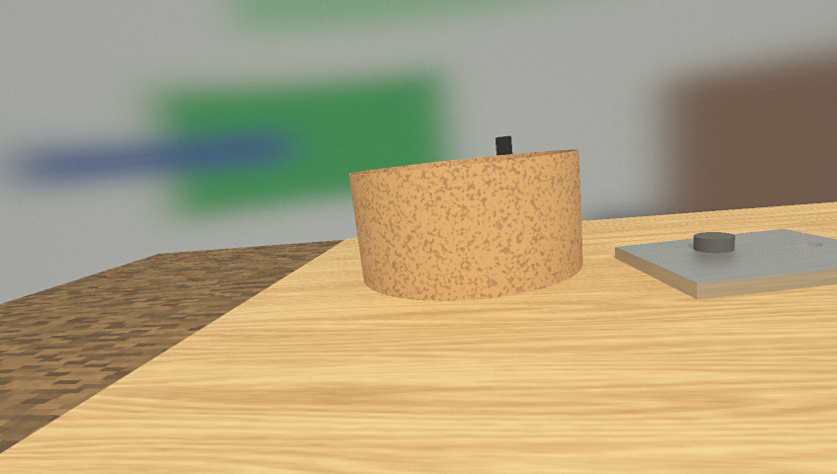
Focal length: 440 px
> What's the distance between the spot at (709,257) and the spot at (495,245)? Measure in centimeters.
17
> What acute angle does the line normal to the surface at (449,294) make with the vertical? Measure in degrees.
89
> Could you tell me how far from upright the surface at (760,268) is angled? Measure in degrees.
90
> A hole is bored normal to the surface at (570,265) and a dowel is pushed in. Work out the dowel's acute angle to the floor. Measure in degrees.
1
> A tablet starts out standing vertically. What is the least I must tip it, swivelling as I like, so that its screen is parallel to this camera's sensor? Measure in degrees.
10
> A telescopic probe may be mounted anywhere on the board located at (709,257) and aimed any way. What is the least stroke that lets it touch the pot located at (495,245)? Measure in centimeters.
3
